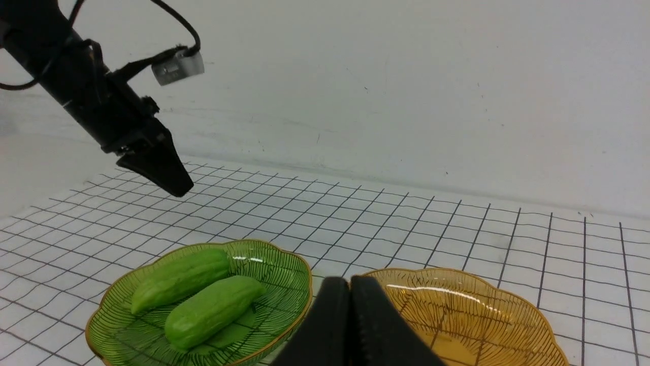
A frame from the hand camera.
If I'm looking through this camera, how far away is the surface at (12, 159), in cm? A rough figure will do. about 118 cm
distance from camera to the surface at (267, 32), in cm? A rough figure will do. about 87 cm
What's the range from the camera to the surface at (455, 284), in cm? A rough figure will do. about 53 cm
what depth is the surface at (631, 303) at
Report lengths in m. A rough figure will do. about 0.54 m
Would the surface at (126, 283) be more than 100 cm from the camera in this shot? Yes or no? no
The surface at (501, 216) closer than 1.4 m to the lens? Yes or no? yes
